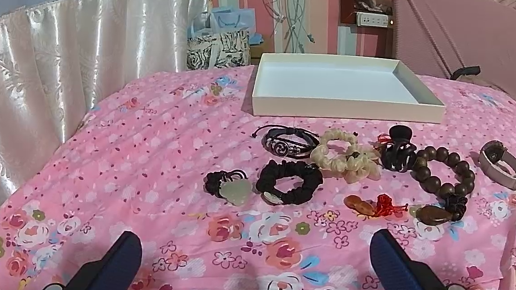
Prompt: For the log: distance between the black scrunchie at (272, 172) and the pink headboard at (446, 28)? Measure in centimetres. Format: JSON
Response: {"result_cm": 118.8}

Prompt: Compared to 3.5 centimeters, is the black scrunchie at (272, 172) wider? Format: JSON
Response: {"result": true}

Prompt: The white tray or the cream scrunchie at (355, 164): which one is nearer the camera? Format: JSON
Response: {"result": "cream scrunchie"}

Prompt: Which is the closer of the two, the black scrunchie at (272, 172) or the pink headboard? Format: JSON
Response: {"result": "black scrunchie"}

